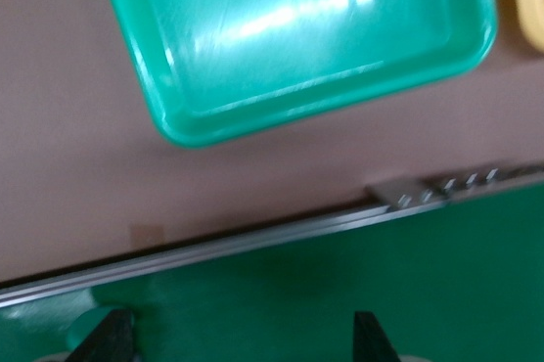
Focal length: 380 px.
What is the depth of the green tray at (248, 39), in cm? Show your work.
Actual span ~ 25.2 cm
Opposite edges: (128, 46), (488, 46)
Span in the image = 488 - 128 = 360 px
Distance = focal length * actual span / span in the image = 380 * 25.2 / 360 = 26.6 cm
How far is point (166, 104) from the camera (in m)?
0.278
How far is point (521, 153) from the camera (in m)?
0.308
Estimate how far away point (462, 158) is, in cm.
30.9
